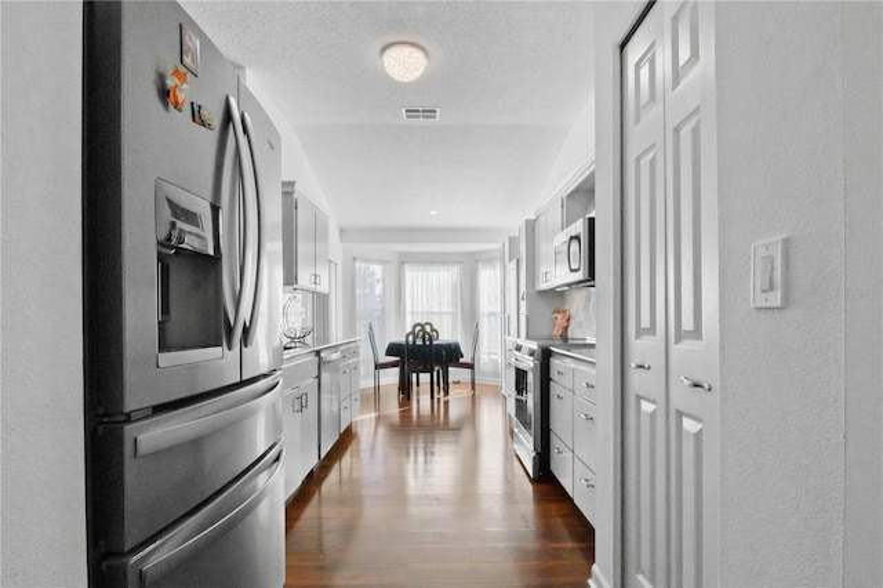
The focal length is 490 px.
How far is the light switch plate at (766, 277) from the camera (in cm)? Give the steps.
Endpoints: (768, 239), (767, 309)
Real size ≈ 12.6 cm
Size in the image = √((768 − 767)² + (309 − 239)²) = 70 px
Distance = focal length × real size ÷ size in the image = 490 × 12.6 ÷ 70 = 88.2 cm
